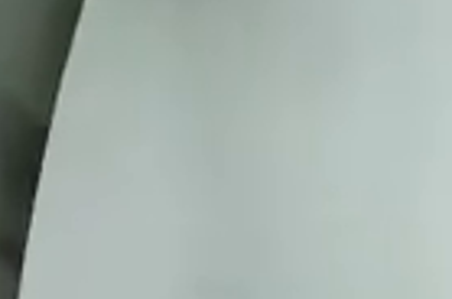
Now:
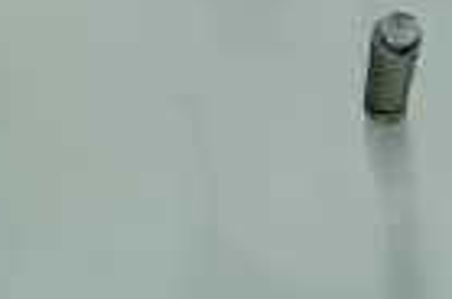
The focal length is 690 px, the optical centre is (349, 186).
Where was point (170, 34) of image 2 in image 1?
[439, 95]
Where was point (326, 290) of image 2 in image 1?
out of view
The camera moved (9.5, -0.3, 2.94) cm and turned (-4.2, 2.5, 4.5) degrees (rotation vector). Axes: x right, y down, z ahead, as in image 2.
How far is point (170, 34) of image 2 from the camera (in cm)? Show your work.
In image 1: (439, 95)
Lens distortion: too large to triangulate
Estimated depth ≈ 26.9 cm
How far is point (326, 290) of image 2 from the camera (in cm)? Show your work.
In image 1: out of view, so can't triangulate
Estimated depth ≈ 24.0 cm
